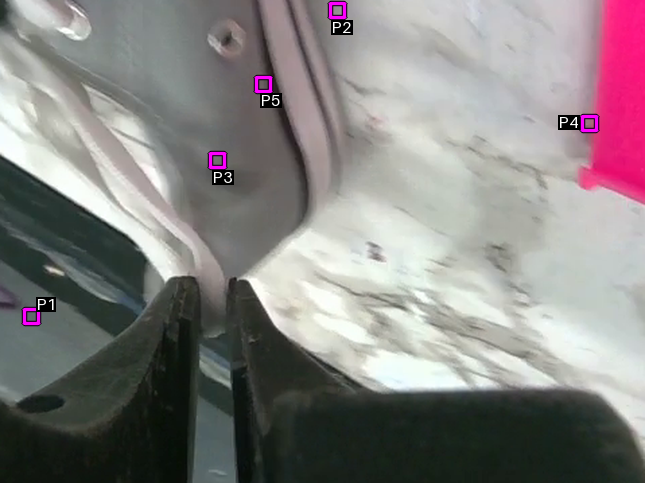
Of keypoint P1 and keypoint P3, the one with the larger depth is keypoint P1.
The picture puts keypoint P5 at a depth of sixteen centimetres.
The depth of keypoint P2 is seventeen centimetres.
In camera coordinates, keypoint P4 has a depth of sixteen centimetres.
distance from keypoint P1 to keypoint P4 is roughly forty-five centimetres
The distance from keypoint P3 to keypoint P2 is six centimetres.
